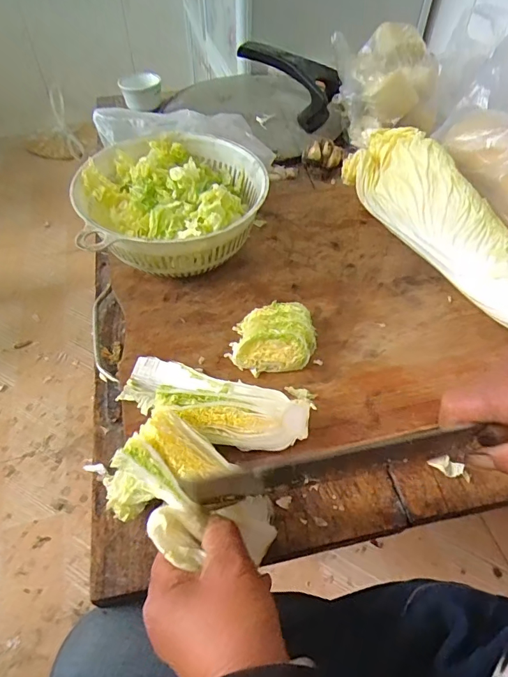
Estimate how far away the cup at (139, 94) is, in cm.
82.9
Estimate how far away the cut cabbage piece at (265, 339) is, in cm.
42.1
